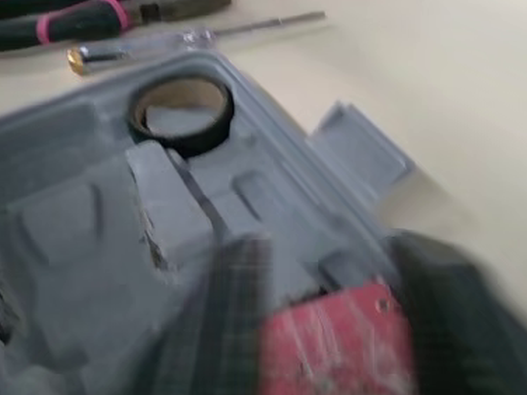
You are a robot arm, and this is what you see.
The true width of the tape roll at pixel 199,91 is 0.041 metres.
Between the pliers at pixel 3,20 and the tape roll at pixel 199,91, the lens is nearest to the tape roll.
